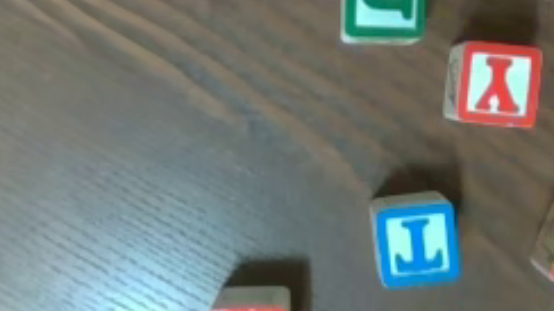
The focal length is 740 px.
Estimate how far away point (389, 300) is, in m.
0.31
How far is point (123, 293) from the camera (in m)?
0.31
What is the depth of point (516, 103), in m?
0.28
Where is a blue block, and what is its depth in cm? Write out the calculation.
Location: (416, 234)
Edge pixels: (413, 206), (422, 285)
Span in pixels = sqrt((422 - 413)**2 + (285 - 206)**2) = 80 px
Real span ~ 3.1 cm
Depth = focal length * real span / span in pixels = 740 * 3.1 / 80 = 28.7 cm
